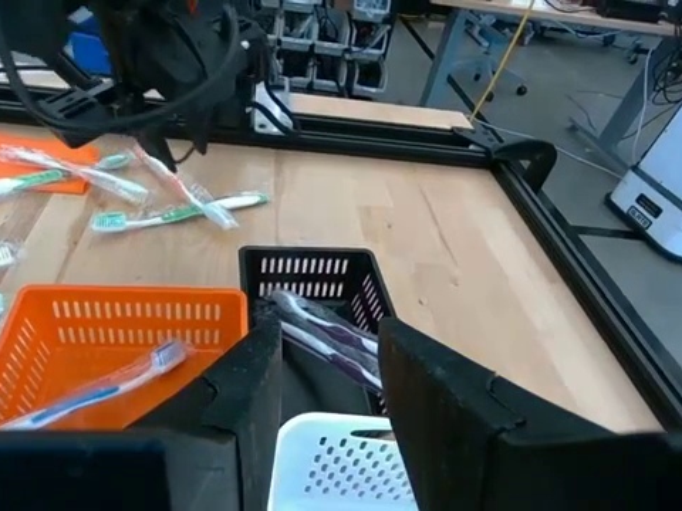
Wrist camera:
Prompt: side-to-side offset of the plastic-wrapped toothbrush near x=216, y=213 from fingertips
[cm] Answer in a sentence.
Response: The TCP must translate sideways to align with the plastic-wrapped toothbrush near x=216, y=213, by 8 cm to the left.

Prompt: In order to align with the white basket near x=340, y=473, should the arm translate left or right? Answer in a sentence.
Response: To reach the white basket near x=340, y=473, the hand has to go right.

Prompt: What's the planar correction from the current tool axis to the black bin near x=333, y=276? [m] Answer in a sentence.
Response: The sideways and vertical offset from the gripper's axis to the black bin near x=333, y=276 is 0.03 m to the right and 0.10 m down.

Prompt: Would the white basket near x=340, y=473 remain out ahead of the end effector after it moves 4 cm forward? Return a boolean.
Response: True

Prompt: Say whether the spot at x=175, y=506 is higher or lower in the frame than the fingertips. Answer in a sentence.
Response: The spot at x=175, y=506 is lower in the frame.

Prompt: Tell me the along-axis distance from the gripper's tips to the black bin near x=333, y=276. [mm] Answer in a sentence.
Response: In the pointing direction, the distance still to close between the jaws and the black bin near x=333, y=276 is 265 mm.

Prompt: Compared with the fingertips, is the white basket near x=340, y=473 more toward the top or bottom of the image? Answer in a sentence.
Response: The white basket near x=340, y=473 is closer to the bottom edge than the fingertips.

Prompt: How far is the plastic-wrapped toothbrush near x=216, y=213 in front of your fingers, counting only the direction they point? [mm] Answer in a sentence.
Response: The approach-axis offset between the TCP and the plastic-wrapped toothbrush near x=216, y=213 is 364 mm.

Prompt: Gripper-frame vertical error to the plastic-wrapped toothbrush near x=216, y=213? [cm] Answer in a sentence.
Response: The up/down move of the end effector in its own frame that lines it up with the plastic-wrapped toothbrush near x=216, y=213 is 7 cm down.

